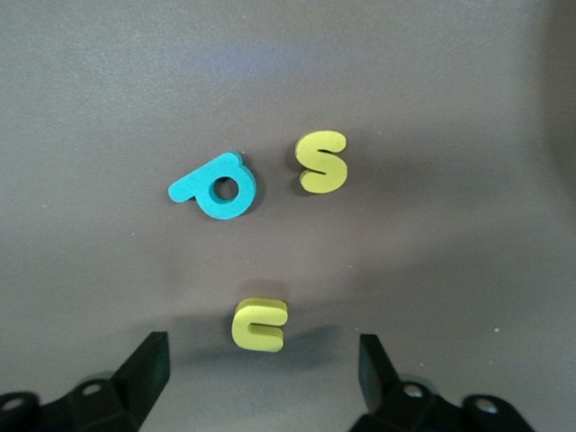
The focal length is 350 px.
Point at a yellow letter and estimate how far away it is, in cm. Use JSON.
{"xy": [325, 175], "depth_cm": 14.0}
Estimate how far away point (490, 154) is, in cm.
14.7
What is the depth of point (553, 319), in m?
0.17
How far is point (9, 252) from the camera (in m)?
0.15
